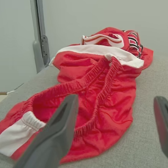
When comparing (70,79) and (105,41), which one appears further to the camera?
(105,41)

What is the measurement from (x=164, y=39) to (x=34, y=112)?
30.29 inches

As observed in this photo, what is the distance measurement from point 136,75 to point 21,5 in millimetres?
660

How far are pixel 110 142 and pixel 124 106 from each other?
6.4 centimetres

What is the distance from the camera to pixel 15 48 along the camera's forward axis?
2.745 feet

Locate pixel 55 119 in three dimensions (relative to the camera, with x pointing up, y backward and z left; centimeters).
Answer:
(-1.6, -8.7, 1.2)

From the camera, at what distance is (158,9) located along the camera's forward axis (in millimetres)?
784

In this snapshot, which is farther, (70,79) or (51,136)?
(70,79)

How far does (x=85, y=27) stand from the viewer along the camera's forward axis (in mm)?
959

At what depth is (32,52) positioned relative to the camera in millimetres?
940

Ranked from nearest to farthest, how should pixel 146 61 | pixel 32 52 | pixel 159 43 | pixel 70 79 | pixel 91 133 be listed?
pixel 91 133
pixel 70 79
pixel 146 61
pixel 159 43
pixel 32 52

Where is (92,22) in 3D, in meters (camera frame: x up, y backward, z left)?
(0.304, -0.931, -0.044)

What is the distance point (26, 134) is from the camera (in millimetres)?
218

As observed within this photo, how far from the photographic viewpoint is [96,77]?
12.28 inches

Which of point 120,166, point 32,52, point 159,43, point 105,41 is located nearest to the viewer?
point 120,166

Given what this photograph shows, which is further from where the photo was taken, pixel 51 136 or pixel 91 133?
pixel 91 133

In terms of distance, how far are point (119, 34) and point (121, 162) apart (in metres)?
0.273

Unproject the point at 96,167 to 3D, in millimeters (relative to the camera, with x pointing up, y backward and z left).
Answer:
(-101, -225, -15)

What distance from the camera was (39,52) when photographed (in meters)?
0.952

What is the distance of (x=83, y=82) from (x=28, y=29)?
2.275 ft

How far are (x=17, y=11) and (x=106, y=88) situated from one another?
2.196 feet

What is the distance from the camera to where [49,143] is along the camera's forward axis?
0.244 ft

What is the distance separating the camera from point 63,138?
80 mm
